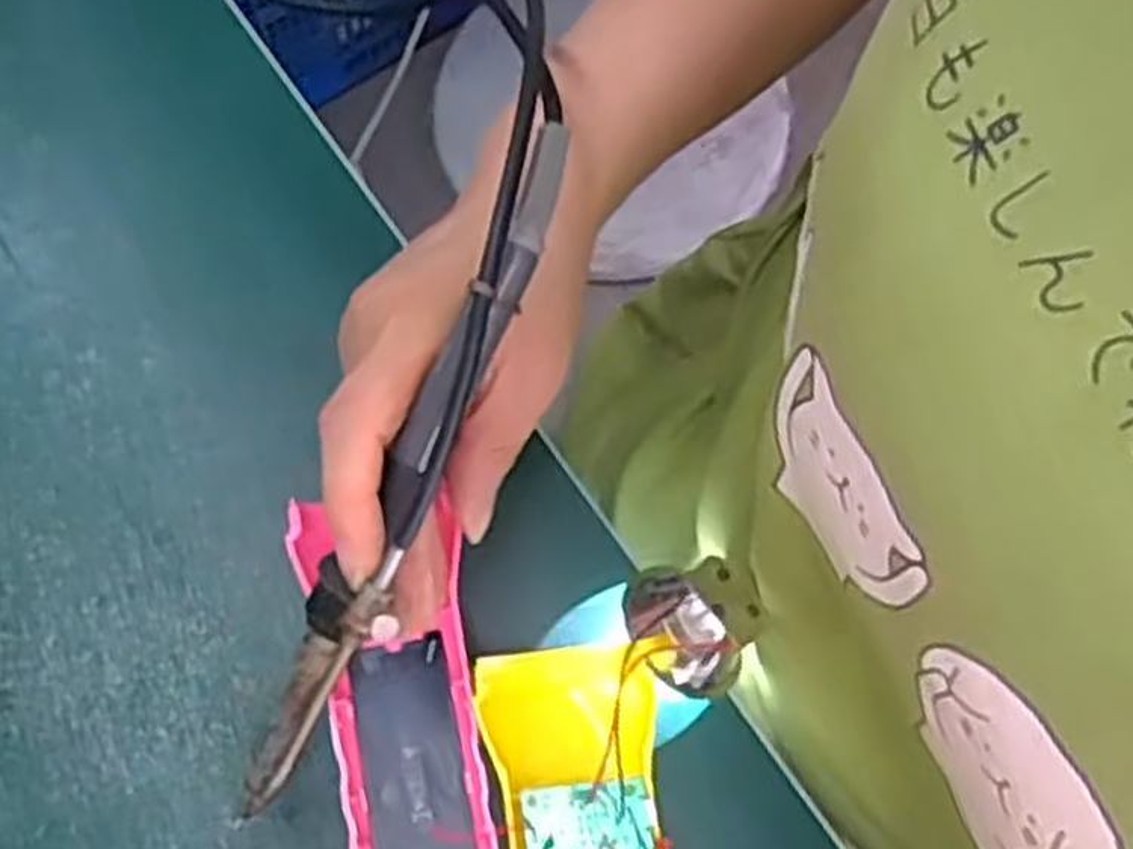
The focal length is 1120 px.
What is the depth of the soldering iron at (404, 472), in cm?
29.3
